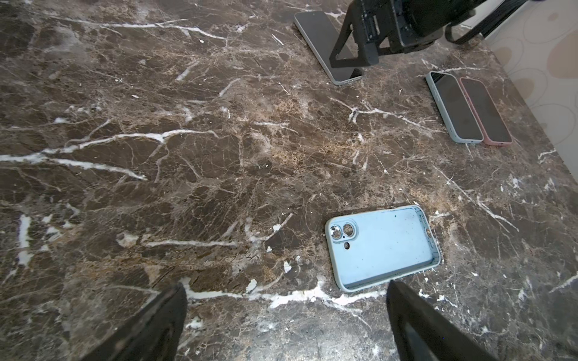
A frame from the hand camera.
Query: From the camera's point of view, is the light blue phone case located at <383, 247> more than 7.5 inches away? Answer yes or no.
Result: Yes
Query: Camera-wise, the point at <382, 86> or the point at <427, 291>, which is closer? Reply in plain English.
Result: Looking at the point at <382, 86> and the point at <427, 291>, what sits nearer the lens is the point at <427, 291>.
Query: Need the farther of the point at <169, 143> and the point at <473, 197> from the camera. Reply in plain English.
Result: Of the point at <169, 143> and the point at <473, 197>, the one farther from the camera is the point at <473, 197>.
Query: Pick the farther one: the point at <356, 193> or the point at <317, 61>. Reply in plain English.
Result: Measured from the camera, the farther of the point at <356, 193> and the point at <317, 61> is the point at <317, 61>.
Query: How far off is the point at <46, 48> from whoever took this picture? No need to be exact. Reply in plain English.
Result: The camera sees the point at <46, 48> at a depth of 9 inches.
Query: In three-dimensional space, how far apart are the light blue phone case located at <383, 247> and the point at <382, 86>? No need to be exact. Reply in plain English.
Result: Straight-line distance, the light blue phone case located at <383, 247> to the point at <382, 86>: 10 inches.
